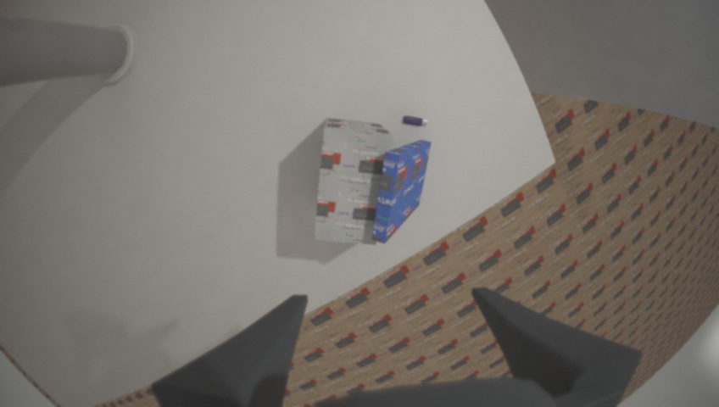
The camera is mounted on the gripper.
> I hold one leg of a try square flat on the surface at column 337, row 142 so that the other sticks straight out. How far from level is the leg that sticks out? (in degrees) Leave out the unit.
90
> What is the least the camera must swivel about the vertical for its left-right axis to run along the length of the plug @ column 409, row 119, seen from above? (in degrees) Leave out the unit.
9
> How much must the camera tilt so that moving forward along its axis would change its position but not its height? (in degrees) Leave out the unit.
68
